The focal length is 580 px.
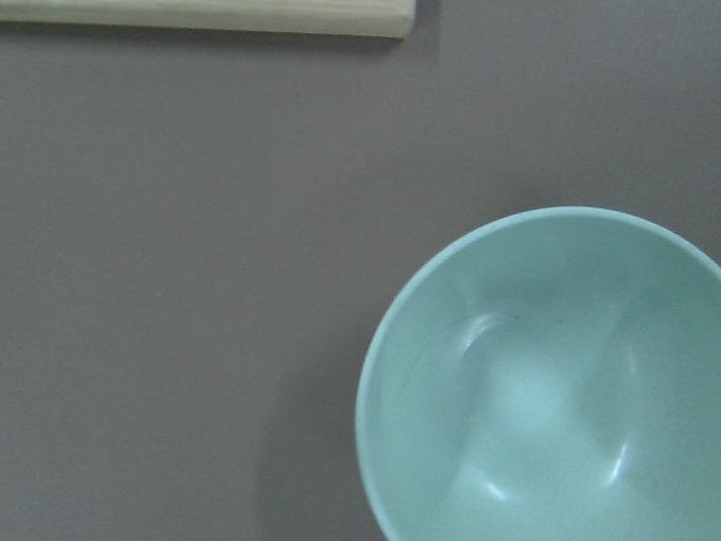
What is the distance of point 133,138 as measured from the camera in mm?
235

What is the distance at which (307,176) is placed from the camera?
9.31 inches

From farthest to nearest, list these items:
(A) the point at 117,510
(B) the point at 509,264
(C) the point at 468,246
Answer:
(A) the point at 117,510 > (B) the point at 509,264 > (C) the point at 468,246

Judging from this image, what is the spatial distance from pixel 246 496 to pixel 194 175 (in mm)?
132

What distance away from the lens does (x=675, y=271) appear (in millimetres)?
194

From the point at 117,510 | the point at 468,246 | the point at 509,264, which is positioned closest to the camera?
the point at 468,246

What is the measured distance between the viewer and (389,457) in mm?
196

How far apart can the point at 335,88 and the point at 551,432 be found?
16.4cm

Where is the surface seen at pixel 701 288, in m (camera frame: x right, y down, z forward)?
(0.112, 0.006, 0.191)

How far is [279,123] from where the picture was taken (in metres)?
0.237

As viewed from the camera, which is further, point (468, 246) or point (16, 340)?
point (16, 340)

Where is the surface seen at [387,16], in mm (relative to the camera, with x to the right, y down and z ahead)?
(11, -99, 226)

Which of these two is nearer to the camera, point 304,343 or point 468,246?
point 468,246

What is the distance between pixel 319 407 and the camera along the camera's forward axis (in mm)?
234

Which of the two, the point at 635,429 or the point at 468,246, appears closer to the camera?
the point at 468,246

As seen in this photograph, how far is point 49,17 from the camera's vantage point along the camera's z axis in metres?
0.229

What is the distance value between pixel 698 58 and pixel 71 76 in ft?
0.848

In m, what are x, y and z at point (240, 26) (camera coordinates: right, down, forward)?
(-0.048, -0.098, 0.232)

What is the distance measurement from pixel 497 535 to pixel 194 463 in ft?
0.396

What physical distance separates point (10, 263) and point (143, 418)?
0.083 metres

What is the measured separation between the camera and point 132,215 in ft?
0.769

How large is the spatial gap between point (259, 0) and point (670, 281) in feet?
0.598

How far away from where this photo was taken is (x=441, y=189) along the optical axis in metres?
0.237
